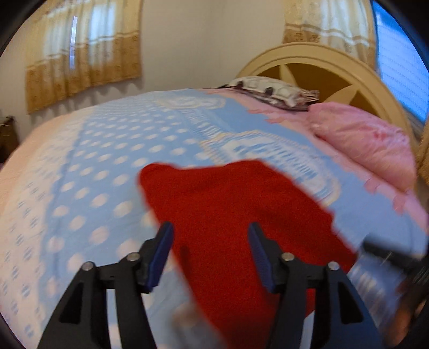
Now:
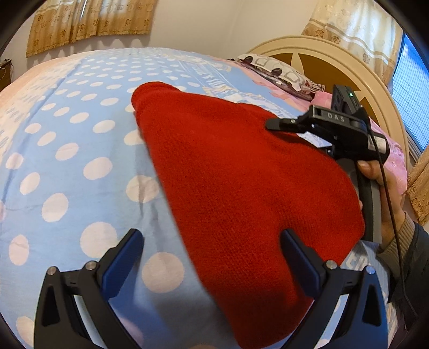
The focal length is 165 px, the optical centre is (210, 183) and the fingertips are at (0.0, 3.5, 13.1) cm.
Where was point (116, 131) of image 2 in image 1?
[134, 213]
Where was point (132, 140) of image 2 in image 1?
[149, 222]
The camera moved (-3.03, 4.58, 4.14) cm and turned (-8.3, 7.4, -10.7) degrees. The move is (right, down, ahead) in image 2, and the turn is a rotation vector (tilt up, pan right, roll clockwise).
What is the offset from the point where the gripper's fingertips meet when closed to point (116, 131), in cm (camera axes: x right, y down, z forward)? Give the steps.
Match in image 1: (134, 213)
Lens distortion: too large to triangulate
Depth ≈ 14.9 cm
Right of the camera ≈ -10.1 cm
Down from the camera ≈ -5.6 cm
From the fingertips = (right, down, depth) − fingertips = (-10.1, -5.6, 14.9) − (0.0, 3.5, 13.1) = (-10.1, -9.1, 1.8) cm
Would closing now pinch that exact spot? no
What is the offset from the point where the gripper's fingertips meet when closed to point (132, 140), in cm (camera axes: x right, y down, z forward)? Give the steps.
Match in image 1: (149, 222)
Lens distortion: too large to triangulate
Depth ≈ 14.8 cm
Right of the camera ≈ -7.8 cm
Down from the camera ≈ -4.3 cm
From the fingertips = (right, down, depth) − fingertips = (-7.8, -4.3, 14.8) − (0.0, 3.5, 13.1) = (-7.8, -7.8, 1.7) cm
Would closing now pinch that exact spot? no
